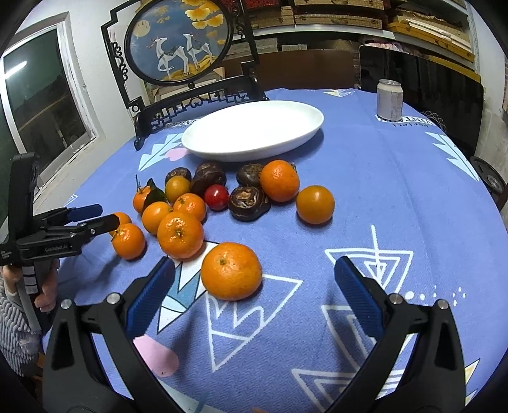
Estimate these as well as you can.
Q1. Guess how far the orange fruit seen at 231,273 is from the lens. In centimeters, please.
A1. About 12.5 centimeters from the camera.

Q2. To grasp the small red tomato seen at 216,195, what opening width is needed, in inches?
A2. About 1.1 inches, judging by the image.

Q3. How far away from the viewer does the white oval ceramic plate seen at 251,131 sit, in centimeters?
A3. It's 35.6 centimeters away.

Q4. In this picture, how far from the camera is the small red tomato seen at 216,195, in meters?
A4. Depth: 0.211 meters.

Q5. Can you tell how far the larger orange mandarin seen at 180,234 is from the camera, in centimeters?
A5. I'd say 16.2 centimeters.

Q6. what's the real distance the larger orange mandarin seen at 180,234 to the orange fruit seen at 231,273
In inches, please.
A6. Straight line: 2.6 inches.

